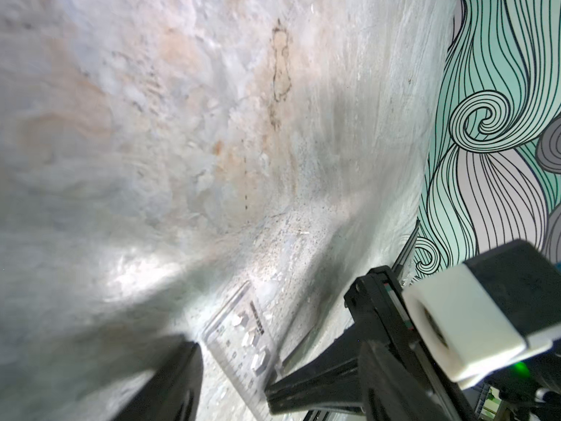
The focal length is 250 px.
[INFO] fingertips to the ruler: 3.4 cm.
